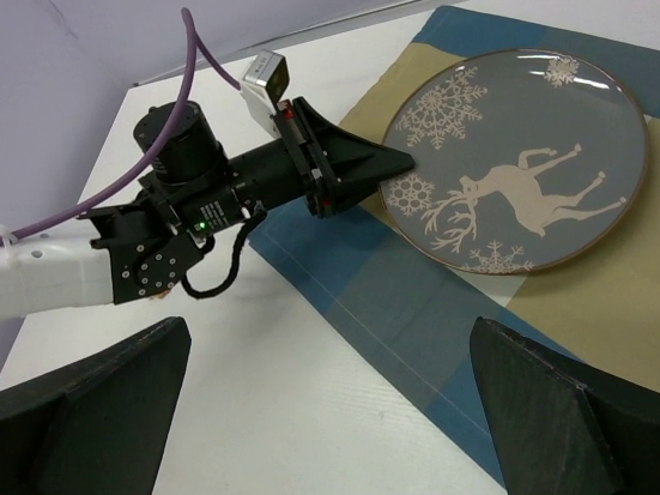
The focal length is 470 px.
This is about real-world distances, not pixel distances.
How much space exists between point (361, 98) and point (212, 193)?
0.260 m

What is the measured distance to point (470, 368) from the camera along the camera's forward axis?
1.235ft

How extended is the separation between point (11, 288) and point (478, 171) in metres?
0.381

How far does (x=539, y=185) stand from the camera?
15.51 inches

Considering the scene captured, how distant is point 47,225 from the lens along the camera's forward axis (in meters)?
0.354

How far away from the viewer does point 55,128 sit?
2.717ft

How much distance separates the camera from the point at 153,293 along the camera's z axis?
1.281 feet

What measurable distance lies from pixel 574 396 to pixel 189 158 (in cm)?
33.6

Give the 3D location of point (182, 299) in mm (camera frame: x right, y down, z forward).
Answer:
(-182, 64, 581)

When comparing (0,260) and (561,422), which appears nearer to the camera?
(561,422)

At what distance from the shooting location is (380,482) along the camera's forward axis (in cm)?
37.3

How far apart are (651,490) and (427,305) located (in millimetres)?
357

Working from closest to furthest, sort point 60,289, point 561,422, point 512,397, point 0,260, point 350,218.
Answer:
point 561,422
point 512,397
point 0,260
point 60,289
point 350,218

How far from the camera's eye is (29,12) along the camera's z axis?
0.790 meters

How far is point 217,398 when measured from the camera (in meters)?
0.490

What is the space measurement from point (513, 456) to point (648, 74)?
1.381 feet

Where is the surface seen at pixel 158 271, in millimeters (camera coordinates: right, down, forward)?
(-140, 20, 384)

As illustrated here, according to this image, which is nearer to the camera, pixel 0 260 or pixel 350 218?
pixel 0 260

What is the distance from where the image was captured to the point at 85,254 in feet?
1.145

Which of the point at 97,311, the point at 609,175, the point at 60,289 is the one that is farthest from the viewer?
the point at 97,311

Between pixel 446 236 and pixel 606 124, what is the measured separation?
15.7 cm

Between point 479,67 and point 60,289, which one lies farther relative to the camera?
point 479,67

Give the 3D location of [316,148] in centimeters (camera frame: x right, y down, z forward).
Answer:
(-1.1, -8.6, 41.0)
